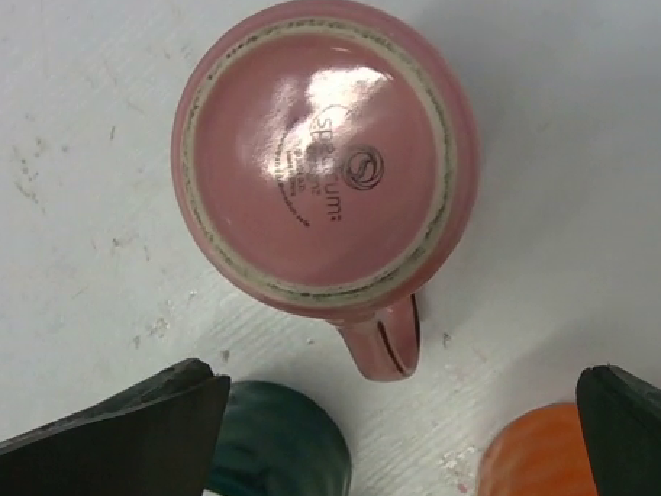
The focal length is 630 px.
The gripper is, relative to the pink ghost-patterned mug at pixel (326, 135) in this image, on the right.
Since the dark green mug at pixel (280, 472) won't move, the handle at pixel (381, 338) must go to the left in the image to meet it.
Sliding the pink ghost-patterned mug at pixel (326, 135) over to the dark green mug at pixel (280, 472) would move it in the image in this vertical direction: down.
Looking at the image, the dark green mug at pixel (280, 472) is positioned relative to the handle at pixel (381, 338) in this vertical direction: down.
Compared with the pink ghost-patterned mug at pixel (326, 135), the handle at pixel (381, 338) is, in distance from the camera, farther.
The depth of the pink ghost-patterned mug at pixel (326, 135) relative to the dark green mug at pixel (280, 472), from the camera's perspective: closer.
